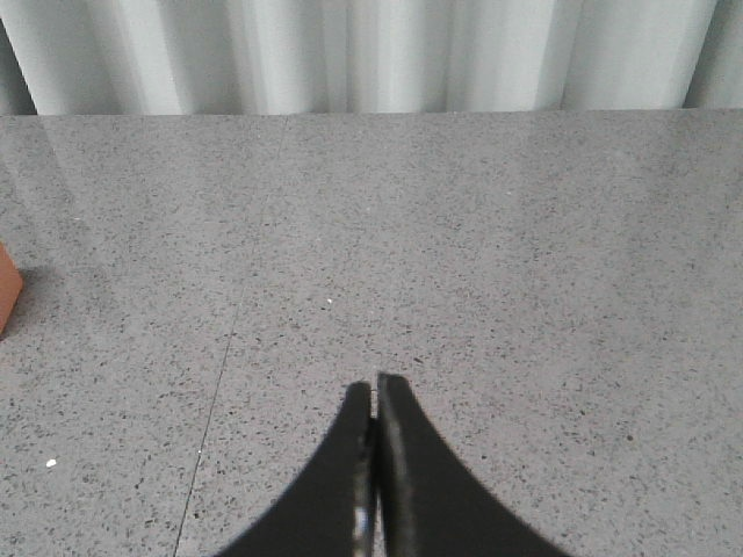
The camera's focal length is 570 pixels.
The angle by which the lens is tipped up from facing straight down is 49°.
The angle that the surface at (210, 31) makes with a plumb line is 1°.
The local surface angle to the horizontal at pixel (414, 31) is 89°.
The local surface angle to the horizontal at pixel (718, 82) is 87°.
